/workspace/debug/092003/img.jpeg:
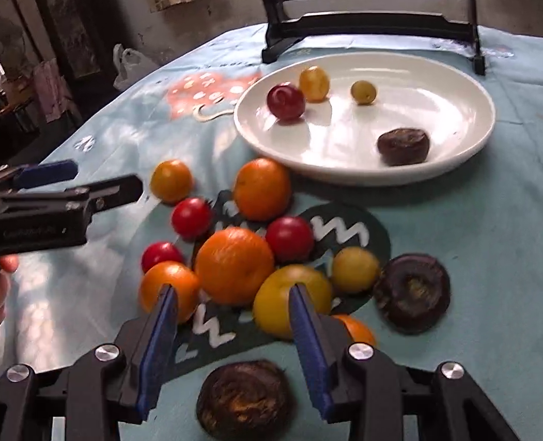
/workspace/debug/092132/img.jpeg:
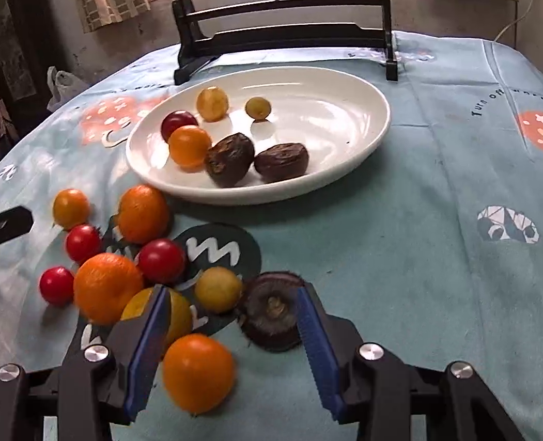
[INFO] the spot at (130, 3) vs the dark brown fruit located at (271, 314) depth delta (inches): 30.7
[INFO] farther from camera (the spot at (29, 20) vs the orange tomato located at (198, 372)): spot at (29, 20)
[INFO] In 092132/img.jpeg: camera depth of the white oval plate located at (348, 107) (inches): 12.7
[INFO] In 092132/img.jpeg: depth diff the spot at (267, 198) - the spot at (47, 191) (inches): -3.8
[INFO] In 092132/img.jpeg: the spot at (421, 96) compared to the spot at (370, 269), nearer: spot at (370, 269)
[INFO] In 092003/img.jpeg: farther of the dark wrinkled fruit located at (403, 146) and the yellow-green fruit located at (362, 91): yellow-green fruit
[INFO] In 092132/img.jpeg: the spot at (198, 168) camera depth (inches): 11.0
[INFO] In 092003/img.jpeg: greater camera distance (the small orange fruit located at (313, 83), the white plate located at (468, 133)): small orange fruit
